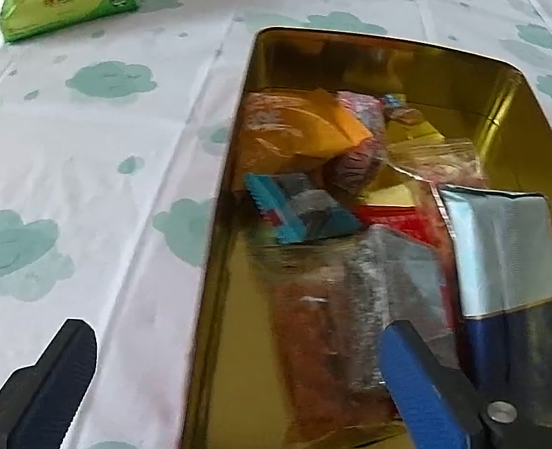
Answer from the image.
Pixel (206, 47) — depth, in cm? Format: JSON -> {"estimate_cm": 30.5}
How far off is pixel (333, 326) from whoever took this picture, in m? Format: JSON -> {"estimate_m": 0.171}
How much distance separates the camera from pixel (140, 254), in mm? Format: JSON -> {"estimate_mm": 206}
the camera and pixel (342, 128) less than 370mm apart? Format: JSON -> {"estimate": true}
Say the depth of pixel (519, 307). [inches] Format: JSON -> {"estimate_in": 5.9}
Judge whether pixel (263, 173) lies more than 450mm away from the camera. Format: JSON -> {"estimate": false}
